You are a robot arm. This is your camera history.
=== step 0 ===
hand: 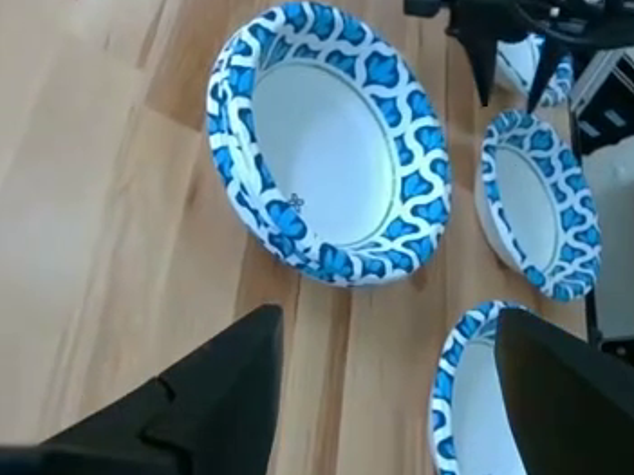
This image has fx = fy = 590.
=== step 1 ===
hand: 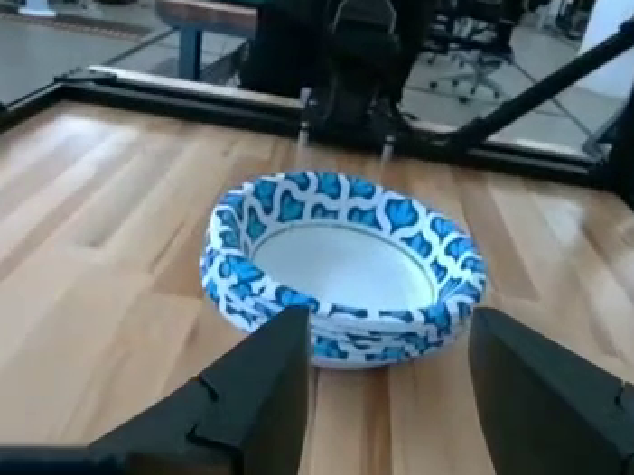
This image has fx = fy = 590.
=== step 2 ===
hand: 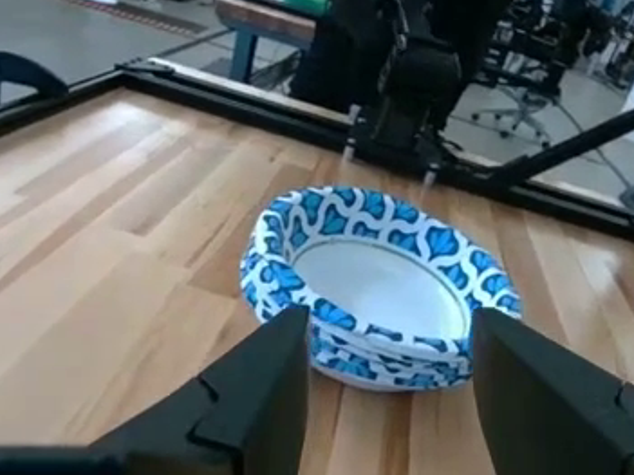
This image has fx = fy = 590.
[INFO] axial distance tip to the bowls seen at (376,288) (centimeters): 30.1
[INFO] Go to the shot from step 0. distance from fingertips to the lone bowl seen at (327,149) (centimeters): 32.2
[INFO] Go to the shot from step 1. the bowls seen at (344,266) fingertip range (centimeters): 33.1
